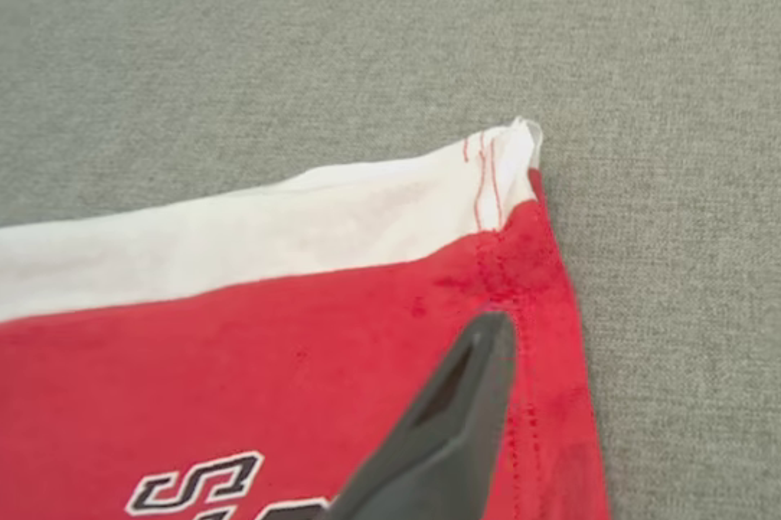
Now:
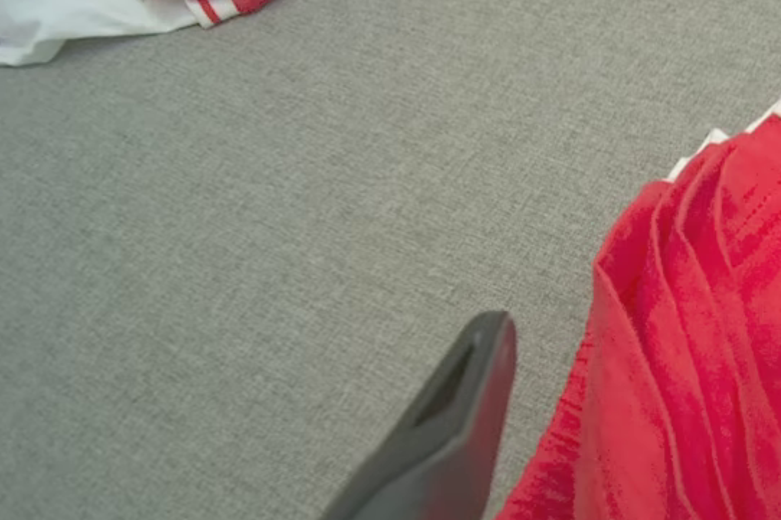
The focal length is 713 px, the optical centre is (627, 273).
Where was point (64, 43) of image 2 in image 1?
out of view
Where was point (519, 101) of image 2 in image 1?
out of view
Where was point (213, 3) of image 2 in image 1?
out of view
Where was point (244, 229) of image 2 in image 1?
out of view
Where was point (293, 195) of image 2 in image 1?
out of view
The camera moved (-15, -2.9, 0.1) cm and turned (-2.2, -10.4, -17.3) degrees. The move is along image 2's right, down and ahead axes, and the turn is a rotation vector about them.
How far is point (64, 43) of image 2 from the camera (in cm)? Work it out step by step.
Same point in image 1: out of view, so can't triangulate
Depth: about 29.4 cm
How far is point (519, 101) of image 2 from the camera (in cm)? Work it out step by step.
Same point in image 1: out of view, so can't triangulate
Depth: about 24.7 cm
